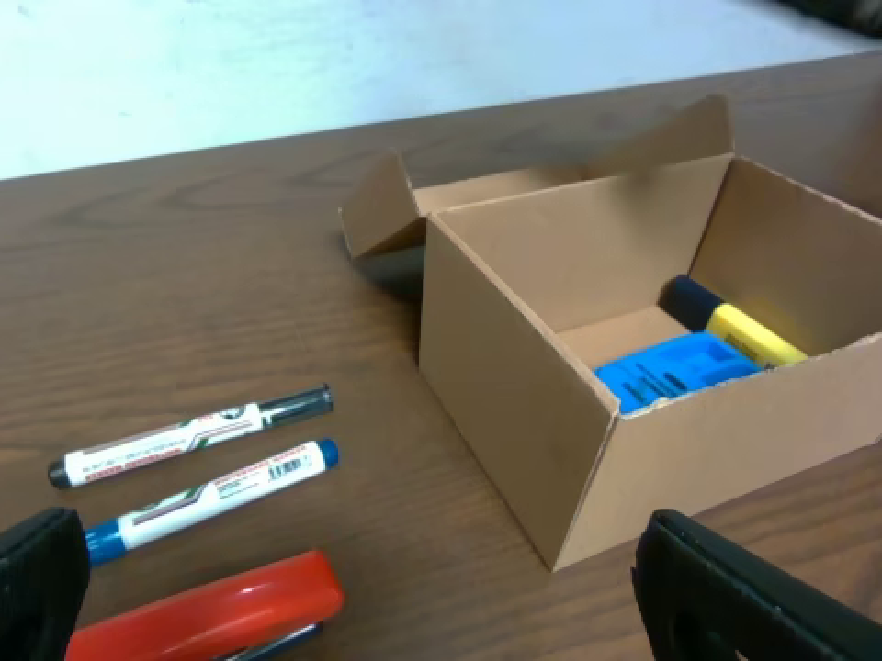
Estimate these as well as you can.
### From the camera's viewpoint, on which side of the yellow highlighter at (697, 309) is the blue-capped marker at (298, 465) located: left or right? Return JSON.
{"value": "left"}

### Viewed from the camera, which direction does the yellow highlighter at (697, 309) move if it trades places with the blue-capped marker at (298, 465): right or left? Return JSON.
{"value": "left"}

